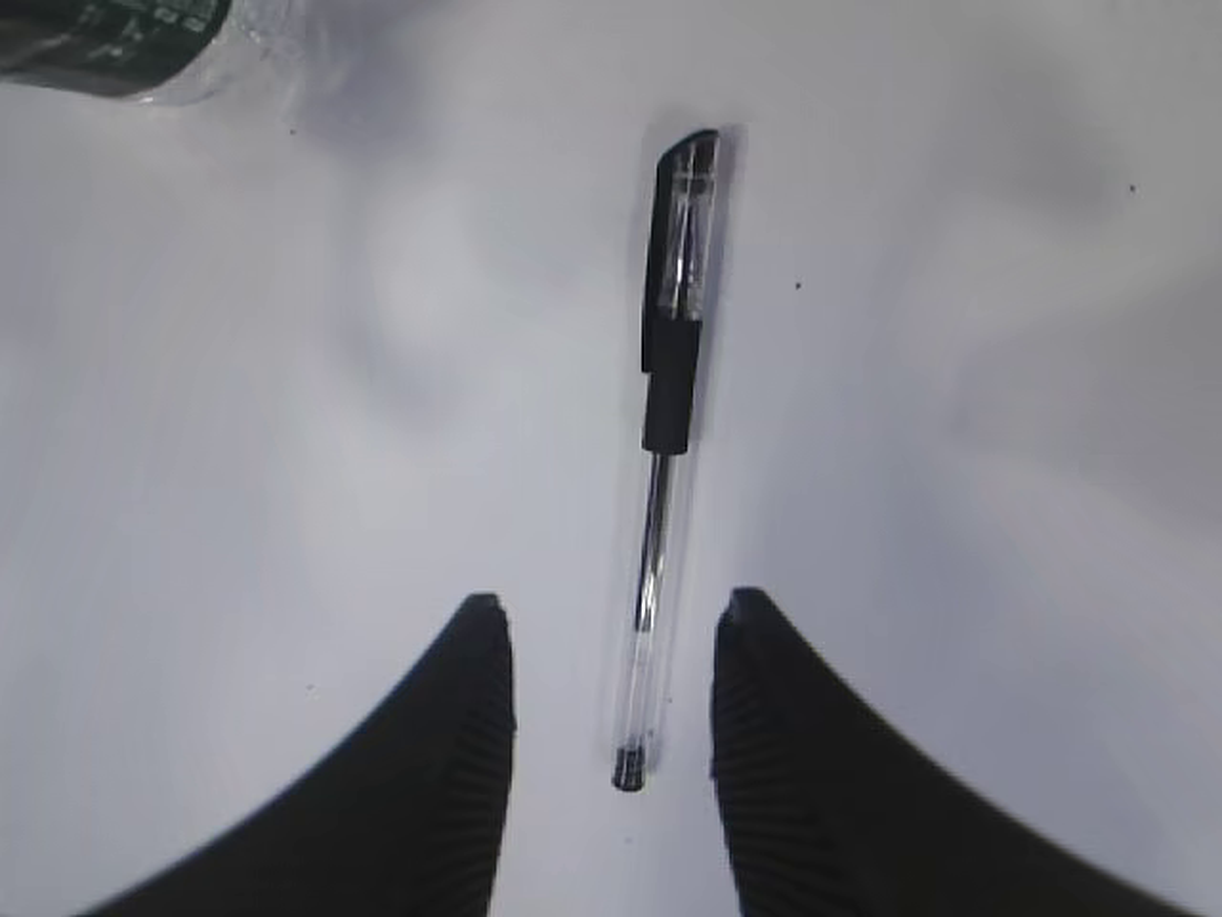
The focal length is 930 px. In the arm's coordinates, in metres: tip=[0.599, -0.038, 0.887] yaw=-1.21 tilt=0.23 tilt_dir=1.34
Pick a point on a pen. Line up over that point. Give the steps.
Pen: at (669, 383)
Spot straight below the gripper: (673, 422)
Error right in the image ≈ -0.001 m
Error up in the image ≈ 0.009 m
Image right, in the arm's axes = (cos(yaw), sin(yaw)) = (cos(-1.21), sin(-1.21)) = (0.353, -0.936)
Image up, in the arm's axes = (-sin(yaw), cos(yaw)) = (0.936, 0.353)
Move = error right · image right + error up · image up = -0.001 · (0.353, -0.936) + 0.009 · (0.936, 0.353) = (0.008, 0.004) m
Goal = tip + move = (0.599, -0.038) + (0.008, 0.004) = (0.607, -0.034) m
Length of the move = √(0.008² + 0.004²) = 0.009 m
Lined up before the move (within 0.02 m)? 0.009 < 0.02, so yes
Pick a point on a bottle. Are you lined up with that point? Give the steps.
Bottle: at (115, 39)
Spot straight below the gripper: (673, 422)
Error right in the image ≈ -0.099 m
Error up in the image ≈ 0.076 m
Image right, in the arm's axes = (cos(yaw), sin(yaw)) = (cos(-1.21), sin(-1.21)) = (0.353, -0.936)
Image up, in the arm's axes = (-sin(yaw), cos(yaw)) = (0.936, 0.353)
Move = error right · image right + error up · image up = -0.099 · (0.353, -0.936) + 0.076 · (0.936, 0.353) = (0.036, 0.119) m
Goal = tip + move = (0.599, -0.038) + (0.036, 0.119) = (0.635, 0.081) m
Length of the move = √(0.036² + 0.119²) = 0.124 m
Lined up (within 0.02 m)? 0.124 ≥ 0.02, so no
